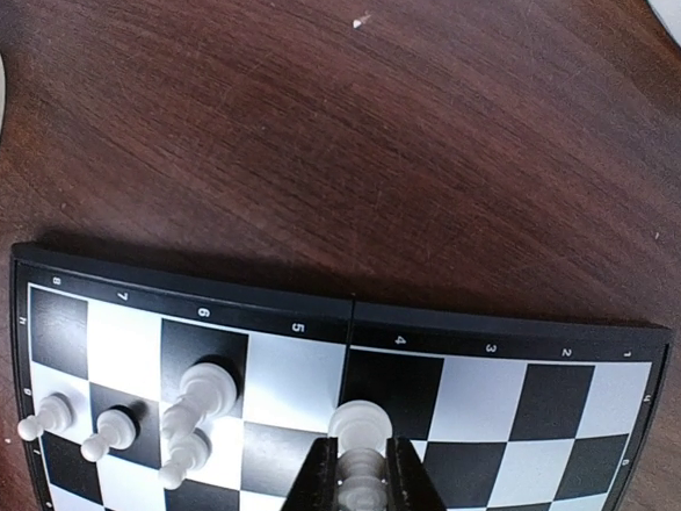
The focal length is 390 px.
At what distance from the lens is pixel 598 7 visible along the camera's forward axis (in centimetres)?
13.2

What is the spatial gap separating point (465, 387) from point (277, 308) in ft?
0.225

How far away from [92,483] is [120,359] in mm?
67

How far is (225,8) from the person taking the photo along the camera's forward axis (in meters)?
0.133

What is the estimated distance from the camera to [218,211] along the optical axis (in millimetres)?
138

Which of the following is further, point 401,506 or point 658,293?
point 658,293

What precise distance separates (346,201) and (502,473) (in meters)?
0.120

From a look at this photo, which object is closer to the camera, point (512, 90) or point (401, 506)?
point (401, 506)

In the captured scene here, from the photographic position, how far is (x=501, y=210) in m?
0.138

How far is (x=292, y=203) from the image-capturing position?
138mm

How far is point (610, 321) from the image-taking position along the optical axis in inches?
5.52

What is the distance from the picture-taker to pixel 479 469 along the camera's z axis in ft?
0.415

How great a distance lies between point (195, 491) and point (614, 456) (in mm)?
175

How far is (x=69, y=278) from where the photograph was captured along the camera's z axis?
0.123 metres

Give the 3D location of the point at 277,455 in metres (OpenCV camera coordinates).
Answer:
(-0.023, 0.071, 0.126)

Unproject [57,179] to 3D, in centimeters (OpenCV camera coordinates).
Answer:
(-12.2, -3.2, 13.7)

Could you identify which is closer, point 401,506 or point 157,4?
point 401,506

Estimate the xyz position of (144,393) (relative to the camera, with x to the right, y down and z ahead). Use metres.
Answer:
(-0.071, 0.050, 0.125)

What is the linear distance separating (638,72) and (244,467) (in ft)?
0.786

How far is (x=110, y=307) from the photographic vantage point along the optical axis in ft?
0.405

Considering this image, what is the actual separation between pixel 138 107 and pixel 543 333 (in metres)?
0.175
